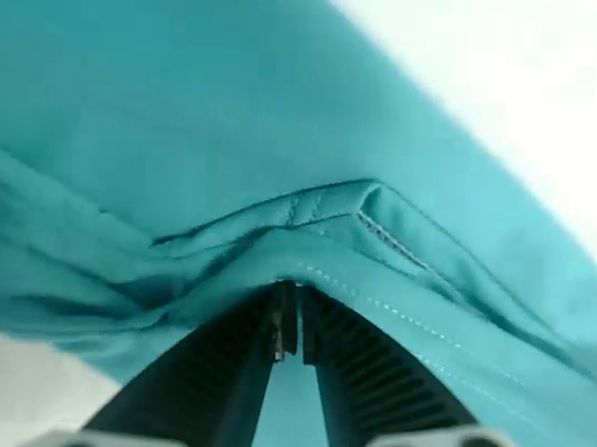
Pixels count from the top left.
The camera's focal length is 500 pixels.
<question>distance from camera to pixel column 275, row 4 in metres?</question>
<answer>0.119</answer>
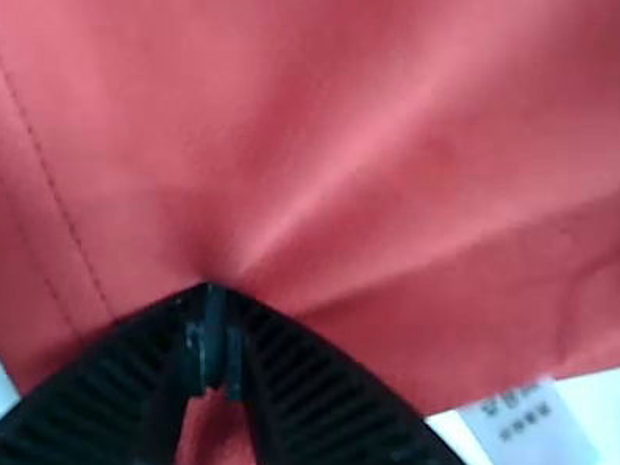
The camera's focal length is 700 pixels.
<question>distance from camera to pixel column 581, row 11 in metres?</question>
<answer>0.122</answer>
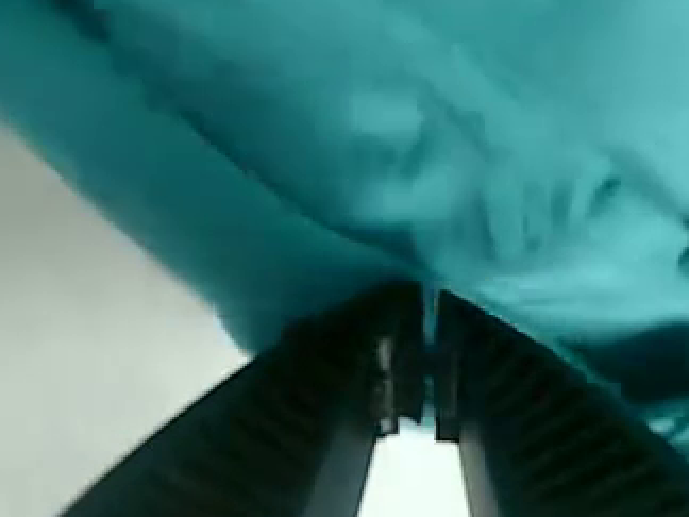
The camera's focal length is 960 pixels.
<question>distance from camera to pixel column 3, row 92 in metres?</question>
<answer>0.128</answer>
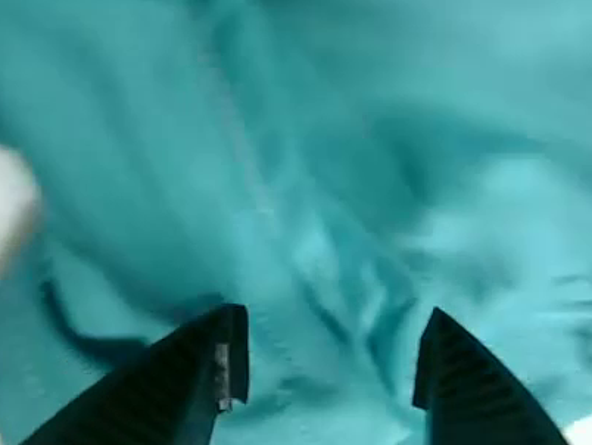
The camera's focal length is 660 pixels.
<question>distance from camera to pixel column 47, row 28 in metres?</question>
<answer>0.126</answer>
